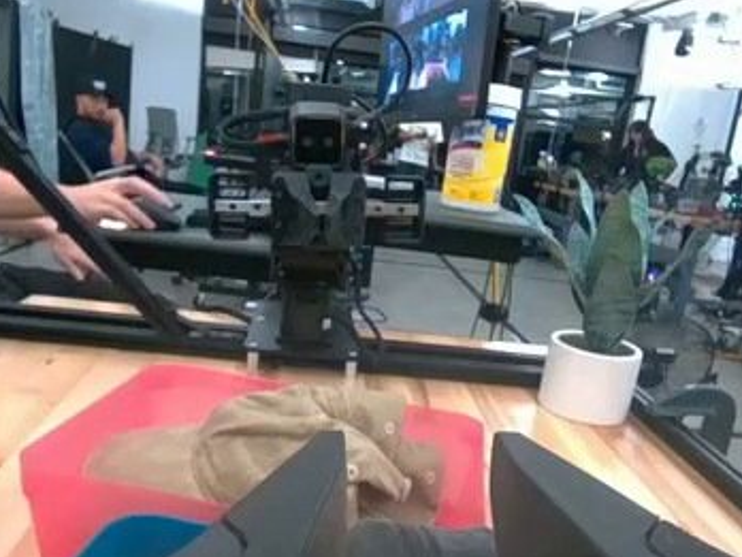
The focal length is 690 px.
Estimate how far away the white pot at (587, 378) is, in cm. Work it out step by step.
True span ≈ 9.1 cm
Edge pixels: (544, 369), (633, 388)
Span in the image = √((633 − 544)² + (388 − 369)²) = 91 px
Depth = focal length × true span ÷ span in the image = 690 × 9.1 ÷ 91 = 69.0 cm
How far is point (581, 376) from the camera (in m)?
0.70
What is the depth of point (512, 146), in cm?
117.9
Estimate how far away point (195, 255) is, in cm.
107.3
